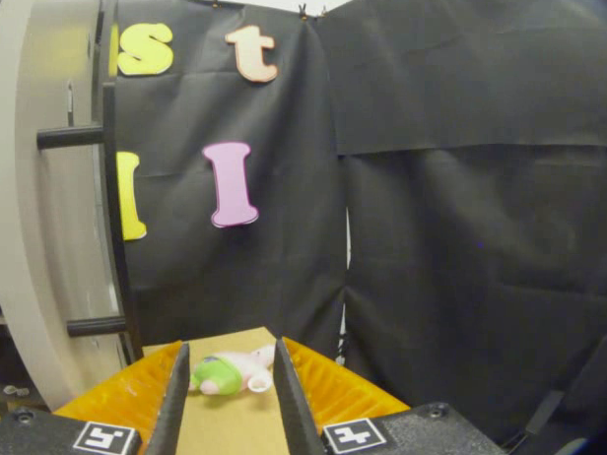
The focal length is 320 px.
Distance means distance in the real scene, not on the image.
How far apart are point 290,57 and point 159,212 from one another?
818 mm

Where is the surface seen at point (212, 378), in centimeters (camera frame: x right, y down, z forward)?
(-17.6, 37.5, 59.1)

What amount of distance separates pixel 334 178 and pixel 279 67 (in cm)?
51.8

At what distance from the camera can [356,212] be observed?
3.844 ft

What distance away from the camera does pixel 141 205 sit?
0.843 metres

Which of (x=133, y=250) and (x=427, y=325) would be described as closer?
(x=133, y=250)

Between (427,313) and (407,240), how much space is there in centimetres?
29.7

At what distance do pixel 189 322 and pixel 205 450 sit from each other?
0.566 m

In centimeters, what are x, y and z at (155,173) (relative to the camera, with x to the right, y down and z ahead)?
(-44.0, -18.7, 86.0)

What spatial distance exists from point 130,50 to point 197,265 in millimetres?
857

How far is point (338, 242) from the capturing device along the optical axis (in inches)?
47.81

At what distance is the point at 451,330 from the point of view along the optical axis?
944mm

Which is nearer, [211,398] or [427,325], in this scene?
[211,398]

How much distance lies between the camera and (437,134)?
0.868 metres

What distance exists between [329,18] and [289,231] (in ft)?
3.228

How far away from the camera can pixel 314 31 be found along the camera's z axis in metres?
1.079

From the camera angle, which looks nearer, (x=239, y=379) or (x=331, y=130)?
(x=239, y=379)

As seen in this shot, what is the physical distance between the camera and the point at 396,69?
0.896 metres

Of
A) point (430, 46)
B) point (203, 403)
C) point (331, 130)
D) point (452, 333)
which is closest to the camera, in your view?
point (203, 403)

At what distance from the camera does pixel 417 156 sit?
0.937 metres

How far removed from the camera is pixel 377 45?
0.911 meters

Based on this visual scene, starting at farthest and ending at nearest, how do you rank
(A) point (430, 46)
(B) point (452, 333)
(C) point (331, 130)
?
(C) point (331, 130) → (B) point (452, 333) → (A) point (430, 46)

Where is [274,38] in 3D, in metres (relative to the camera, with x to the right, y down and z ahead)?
(-0.061, -0.827, 1.024)
